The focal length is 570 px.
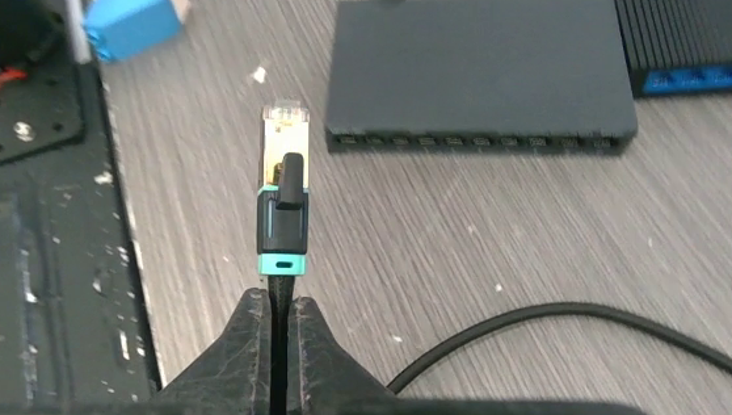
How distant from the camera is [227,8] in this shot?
0.394 meters

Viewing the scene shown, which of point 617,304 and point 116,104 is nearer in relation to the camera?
point 617,304

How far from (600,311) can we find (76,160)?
301 millimetres

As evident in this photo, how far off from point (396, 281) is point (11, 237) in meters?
0.221

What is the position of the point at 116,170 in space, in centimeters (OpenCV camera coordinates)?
(-15.4, -2.3, 33.4)

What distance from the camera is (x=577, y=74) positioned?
0.318m

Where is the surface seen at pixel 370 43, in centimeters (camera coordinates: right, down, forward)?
(0.2, -9.4, 33.7)

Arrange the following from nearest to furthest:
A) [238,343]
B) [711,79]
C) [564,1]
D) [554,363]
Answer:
1. [238,343]
2. [554,363]
3. [711,79]
4. [564,1]

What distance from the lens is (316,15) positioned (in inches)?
15.17

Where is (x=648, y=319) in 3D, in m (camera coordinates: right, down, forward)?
(0.129, 0.052, 0.275)

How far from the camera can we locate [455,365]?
0.877ft

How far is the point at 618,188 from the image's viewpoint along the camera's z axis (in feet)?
1.023

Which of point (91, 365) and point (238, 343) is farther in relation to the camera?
point (91, 365)

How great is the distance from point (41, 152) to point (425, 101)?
235 millimetres

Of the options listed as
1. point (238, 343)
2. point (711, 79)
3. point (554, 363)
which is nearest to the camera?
point (238, 343)

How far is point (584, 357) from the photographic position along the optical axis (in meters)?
0.269

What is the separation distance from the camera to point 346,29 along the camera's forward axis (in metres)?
0.343

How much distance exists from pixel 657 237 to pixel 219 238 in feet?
0.731

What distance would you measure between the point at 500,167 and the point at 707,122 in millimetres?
113

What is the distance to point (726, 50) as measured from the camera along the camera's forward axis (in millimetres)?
317

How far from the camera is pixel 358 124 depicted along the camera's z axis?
0.308 meters

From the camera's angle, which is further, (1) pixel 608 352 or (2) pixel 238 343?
(1) pixel 608 352

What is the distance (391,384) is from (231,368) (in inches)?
7.17
